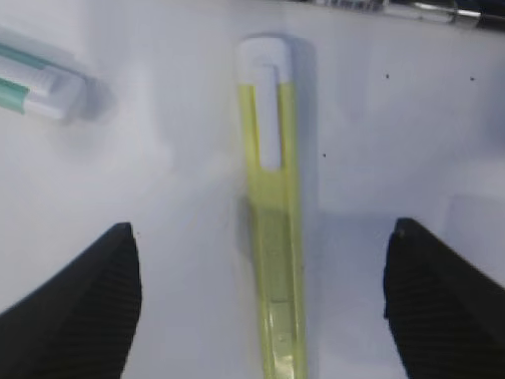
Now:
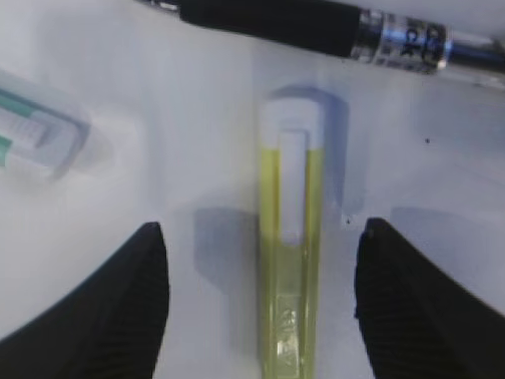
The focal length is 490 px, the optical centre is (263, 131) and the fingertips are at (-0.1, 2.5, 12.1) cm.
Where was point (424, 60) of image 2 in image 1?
out of view
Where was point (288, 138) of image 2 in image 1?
[259, 73]
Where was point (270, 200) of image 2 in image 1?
[250, 130]
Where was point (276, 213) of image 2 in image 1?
[255, 141]
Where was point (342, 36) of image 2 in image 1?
out of view
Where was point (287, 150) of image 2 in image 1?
[260, 84]
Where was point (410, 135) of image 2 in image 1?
[370, 71]
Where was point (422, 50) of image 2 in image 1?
out of view
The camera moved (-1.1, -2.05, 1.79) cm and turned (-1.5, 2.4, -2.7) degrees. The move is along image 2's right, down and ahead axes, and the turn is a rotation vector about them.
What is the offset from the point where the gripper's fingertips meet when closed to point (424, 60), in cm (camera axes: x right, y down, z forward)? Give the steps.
In image 1: out of view, so can't triangulate
Depth ≈ 10.7 cm
Right of the camera = (x - centre x) · depth / focal length = (424 - 263) · 10.7 / 490 = 3.5 cm
Down from the camera = (y - centre y) · depth / focal length = (60 - 131) · 10.7 / 490 = -1.6 cm
Offset = (right, down, depth) - fingertips = (3.5, -1.6, 10.7) - (-0.1, 2.5, 12.1) = (3.6, -4.1, -1.4) cm
Would the fingertips close on that exact spot? no
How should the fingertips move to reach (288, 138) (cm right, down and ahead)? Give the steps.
In image 1: (259, 73)
Lens distortion: small
Without the rotation = (259, 73) rotated by (1.5, -2.4, 2.7) degrees = (241, 59)
Shift in y = 59 - 138 = -79 px
Pixels from centre = 59 - 131 = -72 px
Depth = (focal length · move down - pixels from centre · move ahead) / shift = (490 · (-2.05) - (-72) · 1.79) / (-79) = (-1004.5 - (-128.88)) / (-79) = -875.62 / (-79) = 11.1 cm
Right of the camera = (x - centre x) · depth / focal length = (288 - 263) · 11.1 / 490 = 0.6 cm
Down from the camera = (y - centre y) · depth / focal length = (138 - 131) · 11.1 / 490 = 0.2 cm
Offset = (right, down, depth) - fingertips = (0.6, 0.2, 11.1) - (-0.1, 2.5, 12.1) = (0.7, -2.3, -1.0) cm
Would the fingertips close on that exact spot? no
